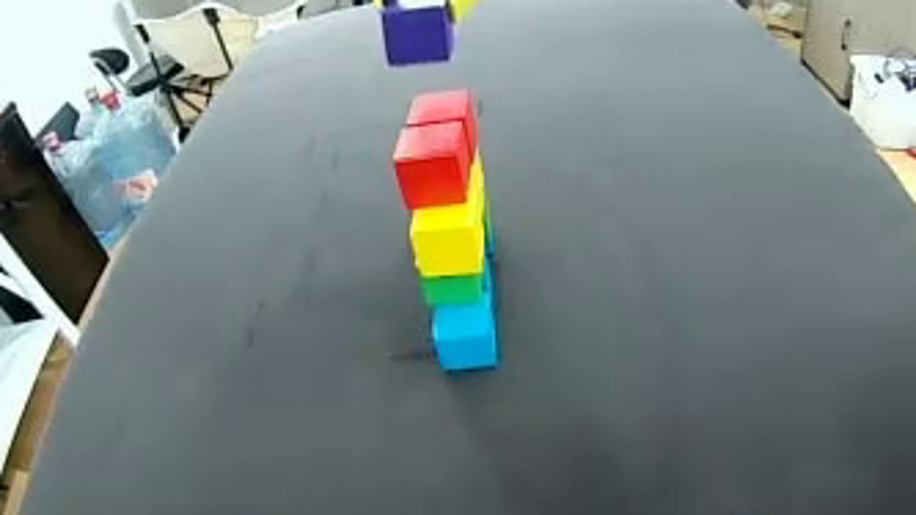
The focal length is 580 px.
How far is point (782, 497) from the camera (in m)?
0.25
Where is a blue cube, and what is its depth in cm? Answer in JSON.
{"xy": [463, 331], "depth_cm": 30.1}
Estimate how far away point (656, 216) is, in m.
0.39
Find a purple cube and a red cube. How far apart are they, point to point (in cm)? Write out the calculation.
Purple cube: at (419, 28), depth ≈ 24.8 cm
Red cube: at (433, 155), depth ≈ 25.1 cm
Gap in the image plane ≈ 6.6 cm
Depth gap = 25.1 − 24.8 = 0.3 cm
Straight-line distance = √(gap in the image plane² + depth gap²) = √(6.6² + 0.3²) = 6.6 cm
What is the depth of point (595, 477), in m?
0.27
